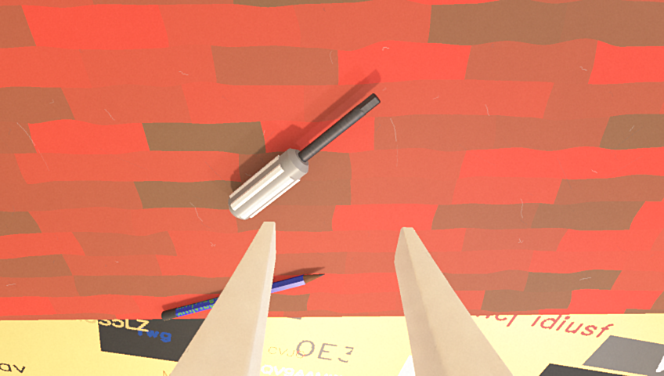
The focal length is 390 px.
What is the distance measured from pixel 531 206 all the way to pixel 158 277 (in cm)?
25.9

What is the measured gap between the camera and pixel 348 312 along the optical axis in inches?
11.87

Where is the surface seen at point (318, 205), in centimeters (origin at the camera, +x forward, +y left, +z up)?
(24.9, 0.9, -1.1)

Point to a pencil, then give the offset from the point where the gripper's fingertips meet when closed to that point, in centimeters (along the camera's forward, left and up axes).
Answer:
(211,301), offset (14.7, 9.0, -6.5)

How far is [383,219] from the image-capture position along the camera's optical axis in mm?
255

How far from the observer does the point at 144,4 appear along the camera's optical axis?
0.613 feet

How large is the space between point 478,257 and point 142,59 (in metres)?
0.239

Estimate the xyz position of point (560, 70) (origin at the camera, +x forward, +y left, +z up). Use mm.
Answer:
(204, -119, 61)

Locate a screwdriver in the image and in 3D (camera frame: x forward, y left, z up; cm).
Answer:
(290, 167), at (21.4, 2.3, 1.1)

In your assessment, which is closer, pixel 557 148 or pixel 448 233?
pixel 557 148

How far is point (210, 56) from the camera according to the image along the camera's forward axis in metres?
0.200

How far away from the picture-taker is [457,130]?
0.728 feet

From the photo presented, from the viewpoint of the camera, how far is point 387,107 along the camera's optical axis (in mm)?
215

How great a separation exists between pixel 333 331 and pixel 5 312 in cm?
25.3

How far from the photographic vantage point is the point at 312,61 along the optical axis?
0.201 meters

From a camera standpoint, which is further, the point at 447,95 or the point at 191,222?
the point at 191,222

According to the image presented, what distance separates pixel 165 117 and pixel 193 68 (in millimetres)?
34

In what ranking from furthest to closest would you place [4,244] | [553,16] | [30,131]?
[4,244] > [30,131] > [553,16]

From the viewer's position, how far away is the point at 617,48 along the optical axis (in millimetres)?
198
